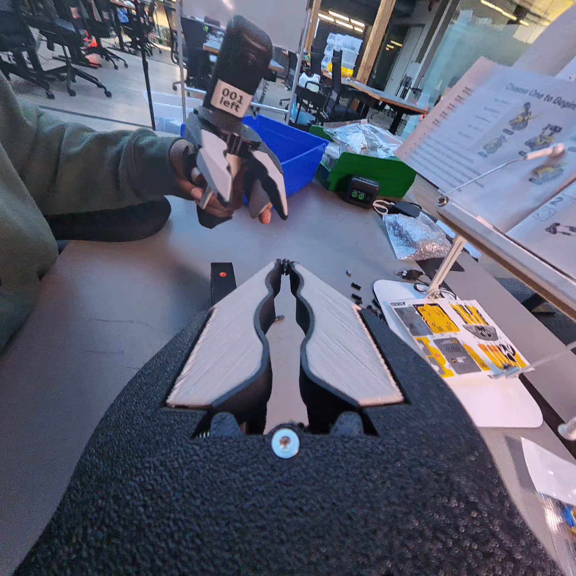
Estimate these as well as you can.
If you stretched a string from pixel 434,17 straight to pixel 541,344, how long would it be? Use mm. Digits only. 7693
Which is nearer to the camera, would you say: pixel 541,344 or pixel 543,423? pixel 543,423
From the camera's point of view, is pixel 440,36 more than 10000 millimeters away? No.
Can you tell me whether pixel 217,257 or pixel 434,17 is closer to the camera? pixel 217,257
How far apart are pixel 289,346 and pixel 217,257 in real space, point to point? Use mm. Digits only. 178
What's the distance to pixel 374,353 from the camera position? Use mm. Digits only. 78
Between pixel 440,36 and pixel 374,353, how far is it? Use mm. Digits only. 7439
